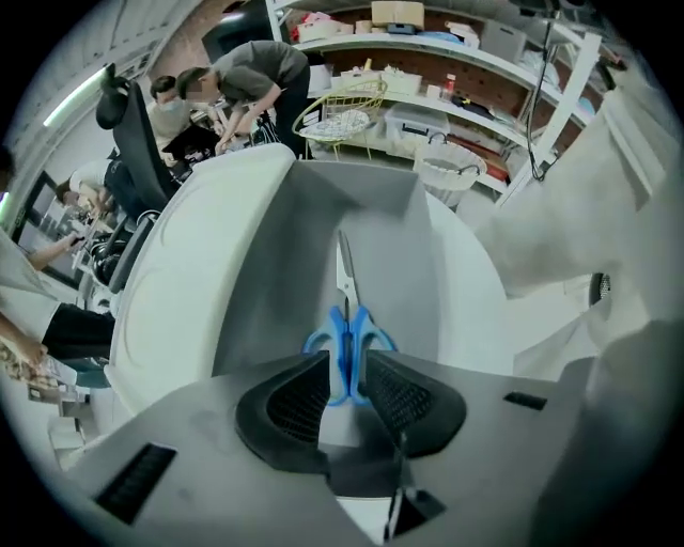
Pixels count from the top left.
### Would you say the point at (403,133) is behind the point at (461,153), depth-wise, from the camera's view?
A) No
B) Yes
B)

### The point at (342,136) or the point at (448,199): which one is nearer the camera?
A) the point at (448,199)
B) the point at (342,136)
B)

### Quick sanity check: the point at (441,141) more than 70 in out from the camera?
A) Yes
B) No
B)

